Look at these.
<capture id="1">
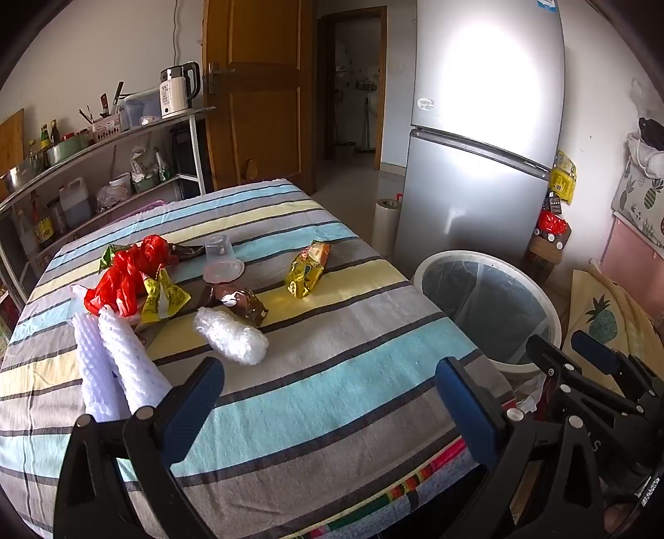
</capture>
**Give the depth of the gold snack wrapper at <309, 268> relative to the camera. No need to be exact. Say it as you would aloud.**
two hundred eight millimetres

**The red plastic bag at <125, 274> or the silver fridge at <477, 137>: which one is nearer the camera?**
the red plastic bag

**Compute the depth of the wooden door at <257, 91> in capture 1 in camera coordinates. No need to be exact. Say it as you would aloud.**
one thousand sixty-five millimetres

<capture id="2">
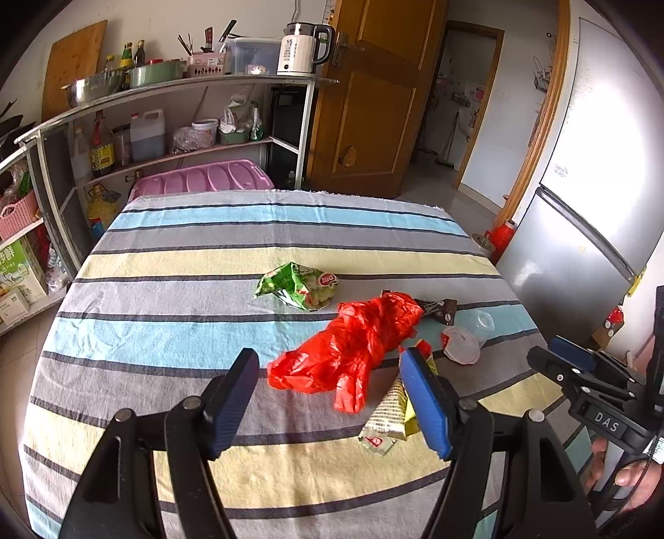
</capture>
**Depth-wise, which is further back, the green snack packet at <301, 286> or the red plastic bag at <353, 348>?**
the green snack packet

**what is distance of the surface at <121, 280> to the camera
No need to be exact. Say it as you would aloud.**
two hundred nine millimetres

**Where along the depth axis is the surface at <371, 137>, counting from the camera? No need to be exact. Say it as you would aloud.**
one thousand two hundred twenty-four millimetres

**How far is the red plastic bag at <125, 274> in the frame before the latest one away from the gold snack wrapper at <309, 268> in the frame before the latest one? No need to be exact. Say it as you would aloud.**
one hundred ninety-seven millimetres

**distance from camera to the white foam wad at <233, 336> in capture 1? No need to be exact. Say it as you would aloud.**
one hundred sixty-nine millimetres

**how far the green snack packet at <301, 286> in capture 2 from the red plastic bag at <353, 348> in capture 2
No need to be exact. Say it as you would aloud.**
sixty-four millimetres

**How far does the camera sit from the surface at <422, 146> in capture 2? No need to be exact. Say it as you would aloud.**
two thousand seven hundred eighty-four millimetres

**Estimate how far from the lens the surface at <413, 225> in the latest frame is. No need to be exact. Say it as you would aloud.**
three hundred eighty-two millimetres

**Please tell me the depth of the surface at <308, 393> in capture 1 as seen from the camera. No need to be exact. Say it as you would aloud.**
one hundred sixty-two millimetres

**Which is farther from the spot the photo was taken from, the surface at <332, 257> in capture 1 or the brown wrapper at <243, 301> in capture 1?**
the surface at <332, 257> in capture 1

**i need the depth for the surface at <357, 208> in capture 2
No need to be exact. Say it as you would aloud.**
three hundred eighty-nine millimetres

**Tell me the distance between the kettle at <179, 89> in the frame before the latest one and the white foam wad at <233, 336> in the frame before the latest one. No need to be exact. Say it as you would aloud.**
one thousand ninety-eight millimetres

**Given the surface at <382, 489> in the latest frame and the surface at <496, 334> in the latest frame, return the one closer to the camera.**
the surface at <382, 489> in the latest frame

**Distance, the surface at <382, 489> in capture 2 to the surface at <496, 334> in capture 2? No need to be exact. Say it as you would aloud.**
two hundred nine millimetres

